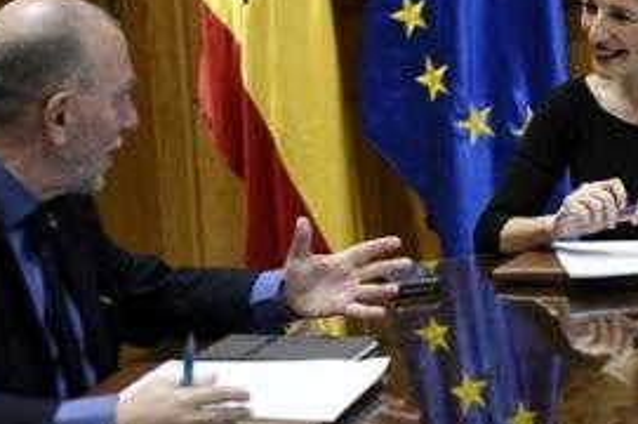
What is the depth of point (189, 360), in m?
1.71
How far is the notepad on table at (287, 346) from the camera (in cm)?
198.2
